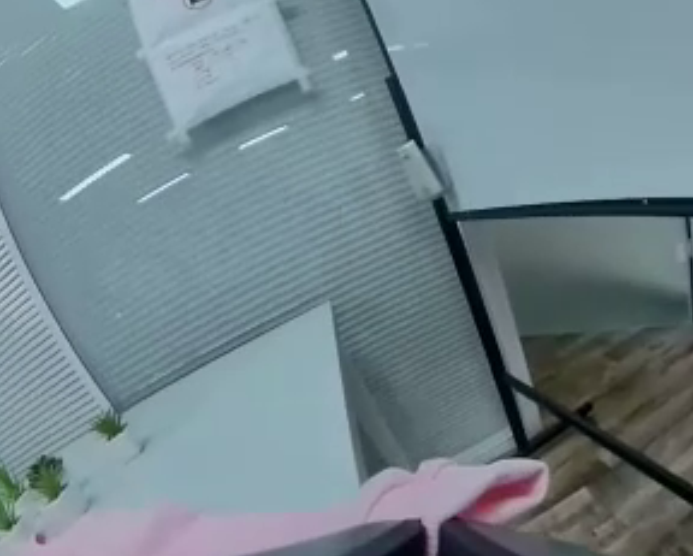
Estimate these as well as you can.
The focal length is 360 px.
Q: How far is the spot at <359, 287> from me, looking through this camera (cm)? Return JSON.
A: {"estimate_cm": 95.0}
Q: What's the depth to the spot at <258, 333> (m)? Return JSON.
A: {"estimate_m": 0.946}
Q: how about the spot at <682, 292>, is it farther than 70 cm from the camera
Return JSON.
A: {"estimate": true}
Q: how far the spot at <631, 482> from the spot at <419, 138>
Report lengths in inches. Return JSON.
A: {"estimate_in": 41.1}
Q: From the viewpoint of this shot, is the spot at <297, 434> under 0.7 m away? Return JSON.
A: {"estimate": true}
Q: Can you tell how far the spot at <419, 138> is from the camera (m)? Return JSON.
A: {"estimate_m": 0.731}
